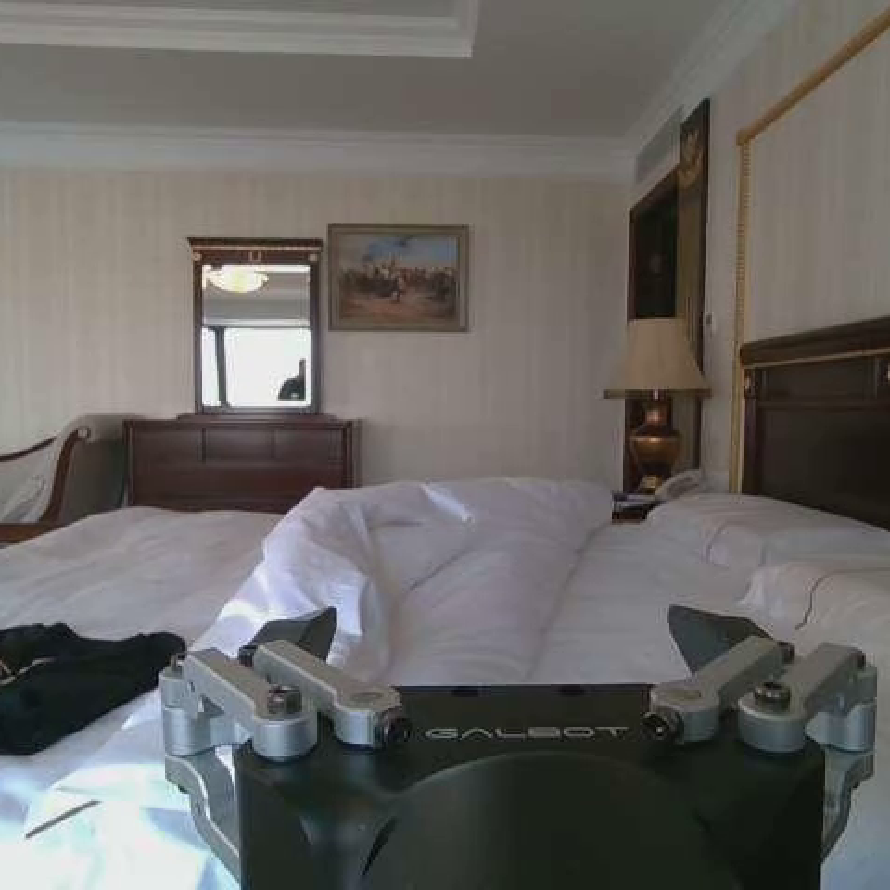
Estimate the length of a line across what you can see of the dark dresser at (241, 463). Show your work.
Real size ≈ 115.5 cm
Edges: (128, 463), (356, 463)
Size in the image = 356 - 128 = 228 px
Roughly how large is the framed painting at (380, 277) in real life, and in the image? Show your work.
Real size ≈ 76.9 cm
Edges: (330, 276), (465, 279)
Size in the image = sqrt((465 - 330)^2 + (279 - 276)^2) = 135 px
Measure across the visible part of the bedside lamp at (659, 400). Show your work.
Real size ≈ 56.9 cm
Edges: (631, 320), (678, 451)
Size in the image = sqrt((678 - 631)^2 + (451 - 320)^2) = 139 px
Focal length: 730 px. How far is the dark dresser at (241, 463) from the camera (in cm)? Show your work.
Depth = focal length * real size / size in the image = 730 * 115.5 / 228 = 369.8 cm
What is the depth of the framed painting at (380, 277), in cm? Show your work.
Depth = focal length * real size / size in the image = 730 * 76.9 / 135 = 415.8 cm
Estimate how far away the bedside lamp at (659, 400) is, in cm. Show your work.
Depth = focal length * real size / size in the image = 730 * 56.9 / 139 = 298.8 cm
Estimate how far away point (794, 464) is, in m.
2.248
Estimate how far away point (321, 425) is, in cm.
374.3
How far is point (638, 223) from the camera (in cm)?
403.4
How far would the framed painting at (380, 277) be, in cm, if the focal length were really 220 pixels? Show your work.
Depth = focal length * real size / size in the image = 220 * 76.9 / 135 = 125.3 cm
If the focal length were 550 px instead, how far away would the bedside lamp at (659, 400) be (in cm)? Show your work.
Depth = focal length * real size / size in the image = 550 * 56.9 / 139 = 225.1 cm
